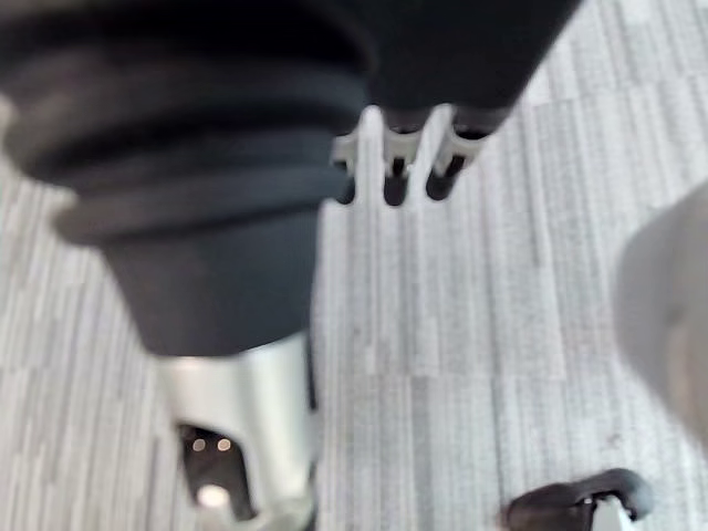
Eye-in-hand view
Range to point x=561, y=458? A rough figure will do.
The camera is 51 centimeters from point x=561, y=458.

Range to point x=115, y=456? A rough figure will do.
The camera is 74 centimeters from point x=115, y=456.

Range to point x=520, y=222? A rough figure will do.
The camera is 59 centimeters from point x=520, y=222.

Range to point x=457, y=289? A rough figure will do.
The camera is 60 centimeters from point x=457, y=289.

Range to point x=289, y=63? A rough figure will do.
The camera is 5 centimeters from point x=289, y=63.

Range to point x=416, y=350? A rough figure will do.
The camera is 60 centimeters from point x=416, y=350.

